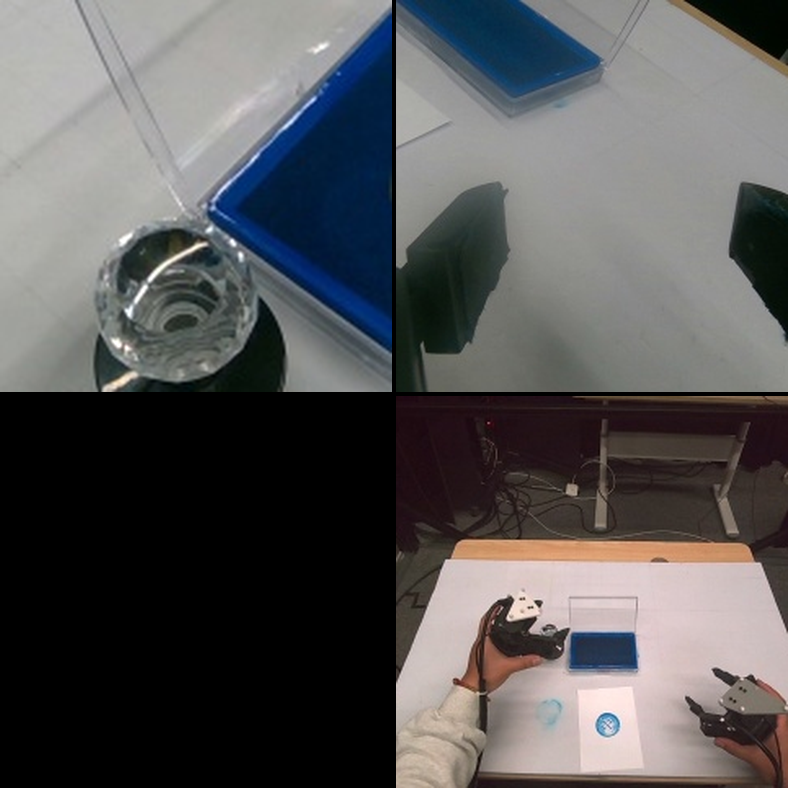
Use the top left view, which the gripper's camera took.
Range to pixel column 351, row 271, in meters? About 0.177 meters.
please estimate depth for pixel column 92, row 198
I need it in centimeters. 21.2 centimeters or so.
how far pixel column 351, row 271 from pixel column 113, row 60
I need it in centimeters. Somewhere around 9.5 centimeters.
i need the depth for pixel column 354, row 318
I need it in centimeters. Close to 17.0 centimeters.
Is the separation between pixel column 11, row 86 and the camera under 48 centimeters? yes
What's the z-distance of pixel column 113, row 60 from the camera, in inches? Roughly 6.1 inches.
